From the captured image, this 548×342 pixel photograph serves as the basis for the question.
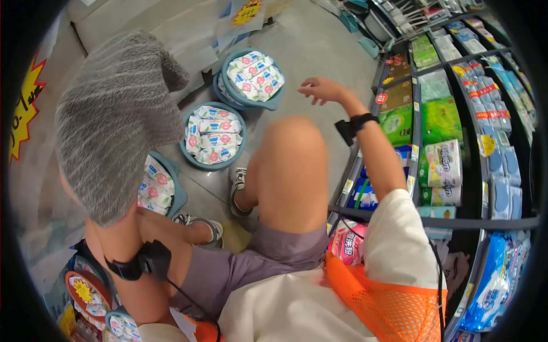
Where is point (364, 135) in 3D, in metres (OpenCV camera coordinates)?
(0.192, -0.076, 0.347)

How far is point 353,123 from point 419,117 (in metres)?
0.771

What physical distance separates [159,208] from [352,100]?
2.013 ft

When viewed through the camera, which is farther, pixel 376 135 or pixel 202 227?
pixel 202 227

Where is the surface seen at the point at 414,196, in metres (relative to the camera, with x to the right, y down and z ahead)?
(0.595, 0.111, 0.576)

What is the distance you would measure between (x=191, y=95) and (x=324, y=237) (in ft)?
2.469

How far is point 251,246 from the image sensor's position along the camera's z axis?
50.0cm

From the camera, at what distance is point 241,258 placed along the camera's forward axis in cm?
41.7

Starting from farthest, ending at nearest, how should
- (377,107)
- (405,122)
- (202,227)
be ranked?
(377,107) > (405,122) > (202,227)

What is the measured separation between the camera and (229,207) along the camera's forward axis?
0.703 metres

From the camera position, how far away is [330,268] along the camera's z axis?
0.371 m

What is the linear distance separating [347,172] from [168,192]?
889mm

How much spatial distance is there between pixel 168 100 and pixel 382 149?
0.381 m

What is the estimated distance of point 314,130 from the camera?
0.980 ft

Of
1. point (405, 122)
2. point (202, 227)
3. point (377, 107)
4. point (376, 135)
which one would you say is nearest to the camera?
point (376, 135)

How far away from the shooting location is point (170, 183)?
47.2 centimetres

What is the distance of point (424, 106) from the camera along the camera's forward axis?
76.7 cm

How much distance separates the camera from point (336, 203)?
0.906m

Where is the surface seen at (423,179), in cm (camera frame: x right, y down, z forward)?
(65.4, 4.2, 57.6)

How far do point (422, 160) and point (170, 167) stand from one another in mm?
1012

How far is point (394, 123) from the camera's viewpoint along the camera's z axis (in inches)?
35.77

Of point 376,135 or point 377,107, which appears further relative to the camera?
point 377,107
